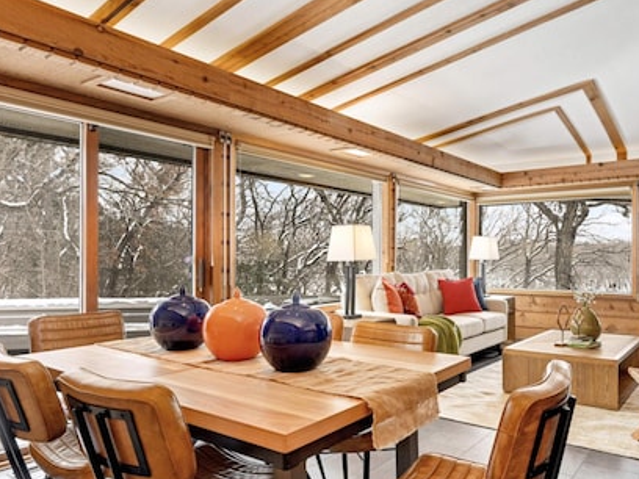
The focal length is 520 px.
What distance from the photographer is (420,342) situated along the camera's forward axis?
89.3 inches

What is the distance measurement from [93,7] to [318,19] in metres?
1.16

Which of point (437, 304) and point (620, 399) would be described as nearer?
point (620, 399)

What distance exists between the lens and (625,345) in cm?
411

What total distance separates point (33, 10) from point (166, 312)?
1.53 meters

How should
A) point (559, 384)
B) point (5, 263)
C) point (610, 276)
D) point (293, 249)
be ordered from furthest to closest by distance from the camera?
point (610, 276) > point (293, 249) > point (5, 263) > point (559, 384)

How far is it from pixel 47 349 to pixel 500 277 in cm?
640

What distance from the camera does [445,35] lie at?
344 centimetres

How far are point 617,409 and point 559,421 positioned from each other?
2845 mm

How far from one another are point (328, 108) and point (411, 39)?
3.60ft

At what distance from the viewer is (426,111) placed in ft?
15.9

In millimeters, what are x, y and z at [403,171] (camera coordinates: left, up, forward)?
(-1014, 809, 6180)

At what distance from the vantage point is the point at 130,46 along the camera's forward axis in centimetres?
297

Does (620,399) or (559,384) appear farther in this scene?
(620,399)

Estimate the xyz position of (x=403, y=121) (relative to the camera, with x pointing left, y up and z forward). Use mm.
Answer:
(-833, 1154, 5087)

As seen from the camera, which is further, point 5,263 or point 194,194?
point 194,194

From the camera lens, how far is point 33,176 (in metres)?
3.42

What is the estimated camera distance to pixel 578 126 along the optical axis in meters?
5.48

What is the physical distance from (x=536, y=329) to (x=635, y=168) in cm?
244

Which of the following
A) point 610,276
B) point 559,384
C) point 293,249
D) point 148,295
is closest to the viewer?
point 559,384

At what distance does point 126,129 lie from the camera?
145 inches

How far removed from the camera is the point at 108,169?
368 cm

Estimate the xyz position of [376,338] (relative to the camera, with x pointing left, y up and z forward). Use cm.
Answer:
(-28, -48, 248)
